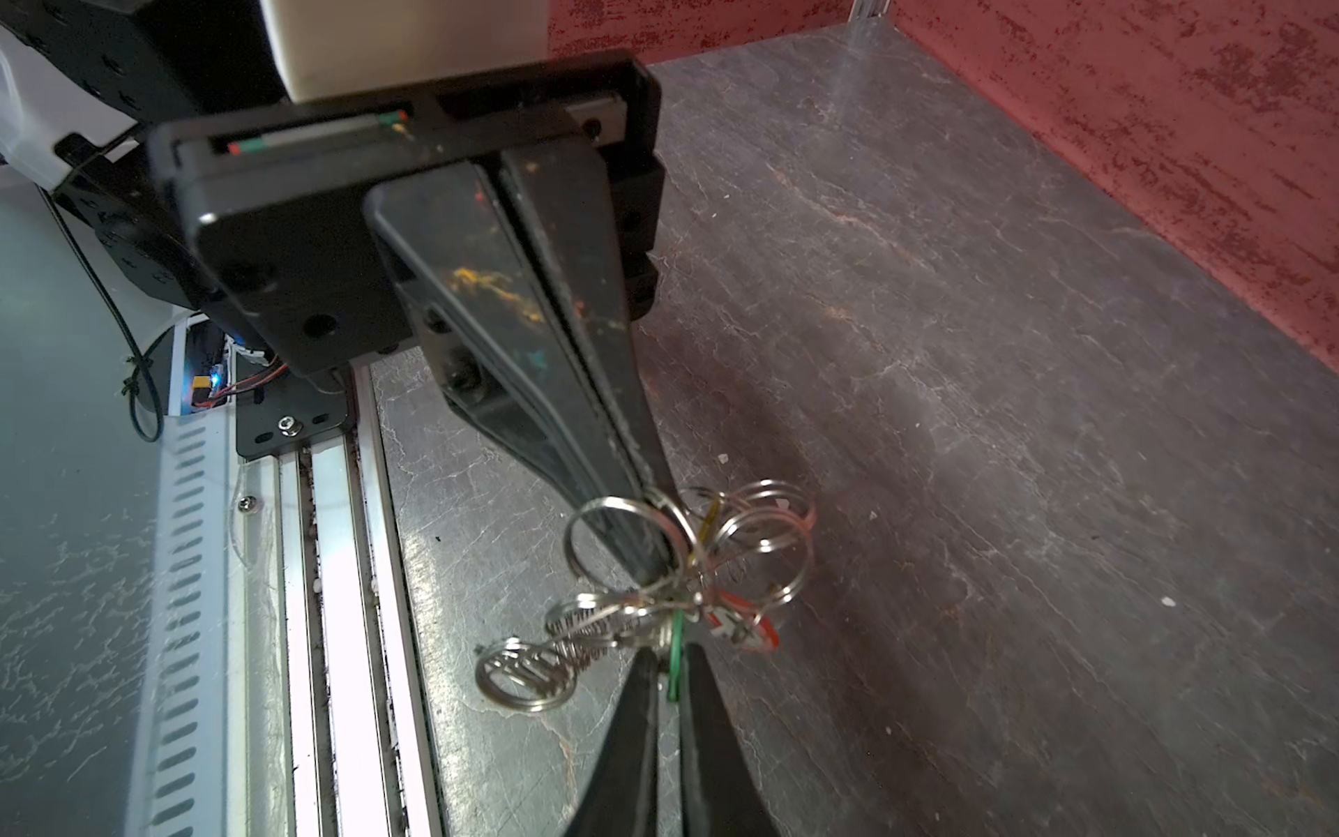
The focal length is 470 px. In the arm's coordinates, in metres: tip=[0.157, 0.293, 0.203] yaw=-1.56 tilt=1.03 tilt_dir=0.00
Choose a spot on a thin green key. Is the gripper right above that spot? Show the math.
Thin green key: pixel (675, 663)
Going straight down, the gripper lands at: (648, 706)
Offset right in the picture ≈ 0.003 m
Offset up in the picture ≈ 0.002 m
Picture right, in the arm's axes = (cos(yaw), sin(yaw)) = (cos(-1.56), sin(-1.56)) = (0.011, -1.000)
Picture up, in the arm's axes = (-sin(yaw), cos(yaw)) = (1.000, 0.011)
Move = offset right · picture right + offset up · picture up = 0.003 · (0.011, -1.000) + 0.002 · (1.000, 0.011) = (0.002, -0.003) m
Target = tip + move = (0.157, 0.293) + (0.002, -0.003) = (0.159, 0.290) m
Length of the move = √(0.002² + (-0.003)²) = 0.004 m
Lined up (within 0.02 m)? 0.004 < 0.02, so yes
